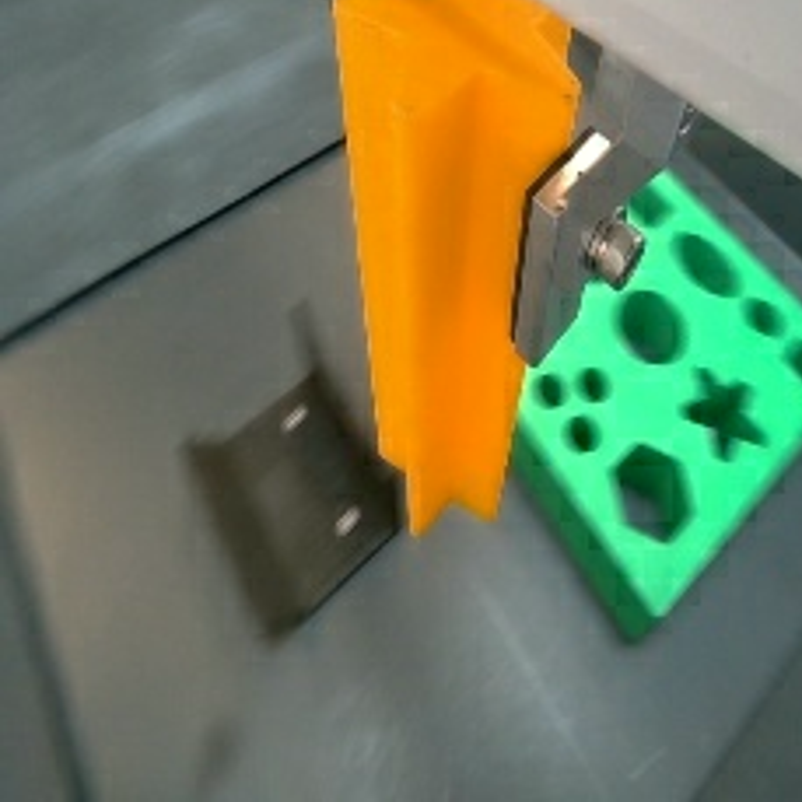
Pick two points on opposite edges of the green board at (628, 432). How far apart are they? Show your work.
Real size ~ 23.2 cm
Edge pixels: (556, 522), (764, 267)
Size in the image = sqrt((764 - 556)**2 + (522 - 267)**2) = 329 px
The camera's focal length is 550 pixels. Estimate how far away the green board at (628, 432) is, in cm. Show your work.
Depth = focal length * real size / size in the image = 550 * 23.2 / 329 = 38.8 cm
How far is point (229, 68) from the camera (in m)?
0.502
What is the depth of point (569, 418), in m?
0.372
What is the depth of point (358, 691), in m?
0.344
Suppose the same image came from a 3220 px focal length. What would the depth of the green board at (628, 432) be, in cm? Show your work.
Depth = focal length * real size / size in the image = 3220 * 23.2 / 329 = 227.1 cm
